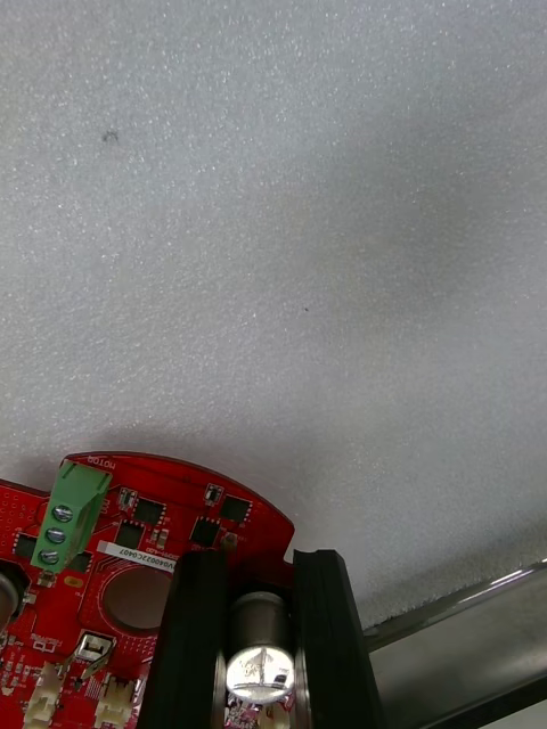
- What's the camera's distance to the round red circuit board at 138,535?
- 0.10 metres
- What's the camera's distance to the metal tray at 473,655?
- 0.13 metres
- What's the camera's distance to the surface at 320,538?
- 0.13 metres
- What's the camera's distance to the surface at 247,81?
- 0.09 metres
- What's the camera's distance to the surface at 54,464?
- 0.11 metres
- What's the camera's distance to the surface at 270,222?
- 0.10 metres
